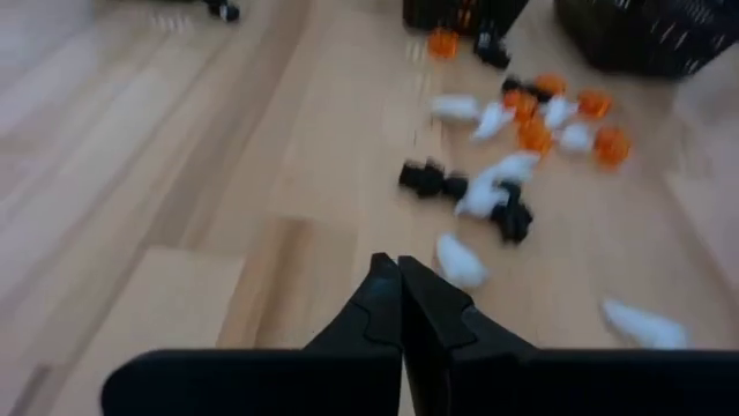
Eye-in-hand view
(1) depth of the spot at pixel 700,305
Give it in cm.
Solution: 17.1 cm.
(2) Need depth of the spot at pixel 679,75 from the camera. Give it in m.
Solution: 0.308 m.
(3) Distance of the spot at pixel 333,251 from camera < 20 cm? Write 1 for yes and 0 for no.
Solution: 1
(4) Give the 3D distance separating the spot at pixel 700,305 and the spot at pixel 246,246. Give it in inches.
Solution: 8.2 in.
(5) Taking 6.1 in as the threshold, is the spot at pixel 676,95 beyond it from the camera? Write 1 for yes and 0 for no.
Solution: 1
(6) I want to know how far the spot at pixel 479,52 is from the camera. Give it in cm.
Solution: 29.6 cm.
